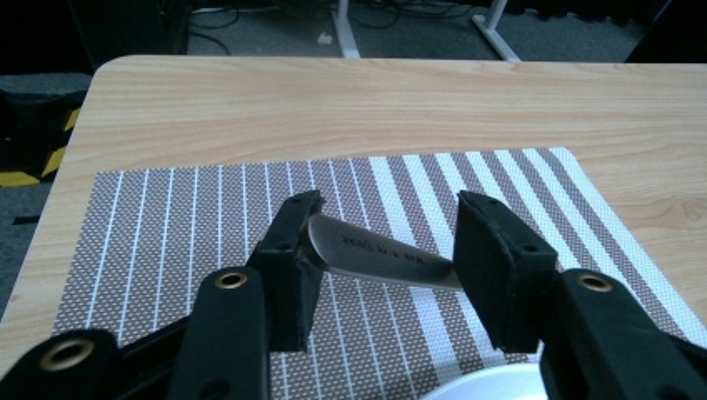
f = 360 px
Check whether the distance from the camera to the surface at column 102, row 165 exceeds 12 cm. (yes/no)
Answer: Yes
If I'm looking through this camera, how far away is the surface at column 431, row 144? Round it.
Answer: That's 25 cm.
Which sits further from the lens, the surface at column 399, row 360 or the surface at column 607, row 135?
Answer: My answer is the surface at column 607, row 135.
